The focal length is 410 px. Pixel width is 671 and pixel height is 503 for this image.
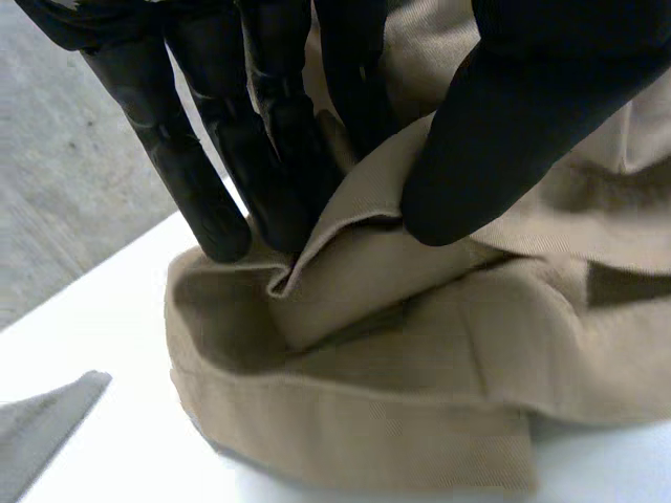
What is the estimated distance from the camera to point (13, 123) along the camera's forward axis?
523mm

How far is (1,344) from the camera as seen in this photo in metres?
0.472

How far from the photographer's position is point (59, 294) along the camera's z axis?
1.768ft

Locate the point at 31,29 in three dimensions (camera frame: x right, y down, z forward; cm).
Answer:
(-39.5, -29.2, 53.0)

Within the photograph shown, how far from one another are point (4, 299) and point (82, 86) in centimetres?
30.6

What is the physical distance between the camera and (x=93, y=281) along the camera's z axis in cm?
52.6

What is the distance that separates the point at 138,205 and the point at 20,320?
0.217 m

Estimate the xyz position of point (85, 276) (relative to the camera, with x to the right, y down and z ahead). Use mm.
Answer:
(-346, 29, 564)

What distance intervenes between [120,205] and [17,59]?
8.49 inches

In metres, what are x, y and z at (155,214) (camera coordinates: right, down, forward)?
(-0.285, -0.064, 0.647)

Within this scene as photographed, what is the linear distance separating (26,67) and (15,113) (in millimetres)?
63

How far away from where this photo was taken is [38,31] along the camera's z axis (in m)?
0.534

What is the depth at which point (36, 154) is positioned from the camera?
0.541 m

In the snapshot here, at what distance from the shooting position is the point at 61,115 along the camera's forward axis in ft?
1.824

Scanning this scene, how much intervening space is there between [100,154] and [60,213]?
0.100 m

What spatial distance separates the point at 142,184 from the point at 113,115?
10.5 cm

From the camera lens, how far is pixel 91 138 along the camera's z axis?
22.91 inches

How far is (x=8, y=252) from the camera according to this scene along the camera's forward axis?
0.528 meters
